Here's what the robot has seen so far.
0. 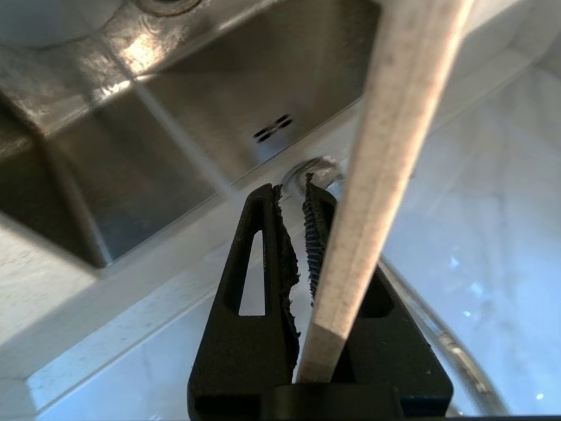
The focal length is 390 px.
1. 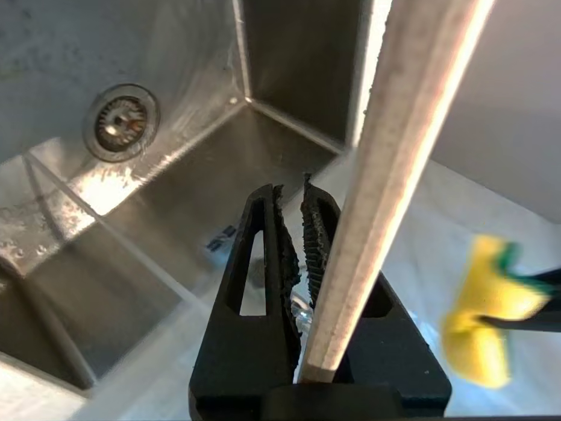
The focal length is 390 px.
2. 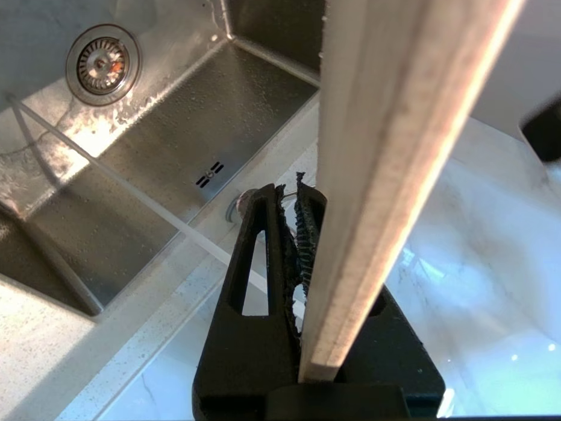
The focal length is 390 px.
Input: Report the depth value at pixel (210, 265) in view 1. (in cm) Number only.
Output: 53.9
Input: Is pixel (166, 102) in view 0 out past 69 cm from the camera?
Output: no
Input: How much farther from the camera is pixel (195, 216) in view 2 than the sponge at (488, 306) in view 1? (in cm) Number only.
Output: 35.3
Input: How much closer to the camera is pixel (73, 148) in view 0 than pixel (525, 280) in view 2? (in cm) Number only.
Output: 13.5
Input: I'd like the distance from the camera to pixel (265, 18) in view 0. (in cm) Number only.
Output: 52.8
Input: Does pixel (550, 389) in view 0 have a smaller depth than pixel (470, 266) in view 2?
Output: yes
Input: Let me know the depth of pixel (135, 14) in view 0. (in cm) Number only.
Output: 43.2
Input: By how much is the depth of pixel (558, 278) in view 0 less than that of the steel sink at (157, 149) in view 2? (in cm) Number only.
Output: 12.2
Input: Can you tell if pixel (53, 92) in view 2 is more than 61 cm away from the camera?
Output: no
